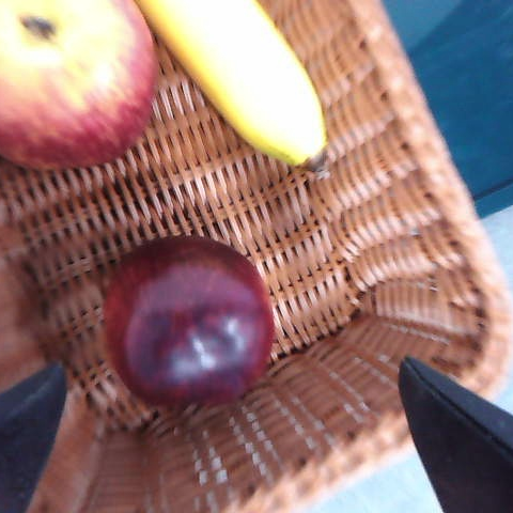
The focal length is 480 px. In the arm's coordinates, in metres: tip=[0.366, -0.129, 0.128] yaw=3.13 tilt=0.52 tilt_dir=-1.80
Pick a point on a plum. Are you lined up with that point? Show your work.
Plum: pixel (189, 320)
Spot straight below the gripper: (225, 365)
Error right in the picture ≈ -0.012 m
Error up in the picture ≈ 0.014 m
Picture right, in the arm's axes = (cos(yaw), sin(yaw)) = (cos(3.13), sin(3.13)) = (-1.000, 0.012)
Picture up, in the arm's axes = (-sin(yaw), cos(yaw)) = (-0.012, -1.000)
Move = error right * picture right + error up * picture up = -0.012 * (-1.000, 0.012) + 0.014 * (-0.012, -1.000) = (0.012, -0.014) m
New position = tip + move = (0.366, -0.129) + (0.012, -0.014) = (0.378, -0.143) m
Distance to move = sqrt(0.012^2 + (-0.014)^2) = 0.018 m
Lined up (within 0.02 m)? 0.018 < 0.02, so yes
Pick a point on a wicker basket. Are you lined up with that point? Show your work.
Wicker basket: pixel (388, 268)
Spot straight below the gripper: (225, 365)
Error right in the picture ≈ 0.074 m
Error up in the picture ≈ 0.037 m
Picture right, in the arm's axes = (cos(yaw), sin(yaw)) = (cos(3.13), sin(3.13)) = (-1.000, 0.012)
Picture up, in the arm's axes = (-sin(yaw), cos(yaw)) = (-0.012, -1.000)
Move = error right * picture right + error up * picture up = 0.074 * (-1.000, 0.012) + 0.037 * (-0.012, -1.000) = (-0.074, -0.036) m
New position = tip + move = (0.366, -0.129) + (-0.074, -0.036) = (0.292, -0.165) m
Distance to move = sqrt((-0.074)^2 + (-0.036)^2) = 0.082 m
Lined up (within 0.02 m)? 0.082 >= 0.02, so no
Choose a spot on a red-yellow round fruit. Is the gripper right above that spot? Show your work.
Red-yellow round fruit: pixel (45, 80)
Spot straight below the gripper: (225, 365)
Error right in the picture ≈ -0.056 m
Error up in the picture ≈ 0.085 m
Picture right, in the arm's axes = (cos(yaw), sin(yaw)) = (cos(3.13), sin(3.13)) = (-1.000, 0.012)
Picture up, in the arm's axes = (-sin(yaw), cos(yaw)) = (-0.012, -1.000)
Move = error right * picture right + error up * picture up = -0.056 * (-1.000, 0.012) + 0.085 * (-0.012, -1.000) = (0.055, -0.086) m
New position = tip + move = (0.366, -0.129) + (0.055, -0.086) = (0.421, -0.215) m
Distance to move = sqrt(0.055^2 + (-0.086)^2) = 0.102 m
Lined up (within 0.02 m)? 0.102 >= 0.02, so no
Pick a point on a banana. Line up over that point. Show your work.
Banana: pixel (244, 74)
Spot straight below the gripper: (225, 365)
Error right in the picture ≈ 0.008 m
Error up in the picture ≈ 0.106 m
Picture right, in the arm's axes = (cos(yaw), sin(yaw)) = (cos(3.13), sin(3.13)) = (-1.000, 0.012)
Picture up, in the arm's axes = (-sin(yaw), cos(yaw)) = (-0.012, -1.000)
Move = error right * picture right + error up * picture up = 0.008 * (-1.000, 0.012) + 0.106 * (-0.012, -1.000) = (-0.009, -0.106) m
New position = tip + move = (0.366, -0.129) + (-0.009, -0.106) = (0.357, -0.235) m
Distance to move = sqrt((-0.009)^2 + (-0.106)^2) = 0.106 m
Lined up before the move (within 0.02 m)? 0.106 >= 0.02, so no
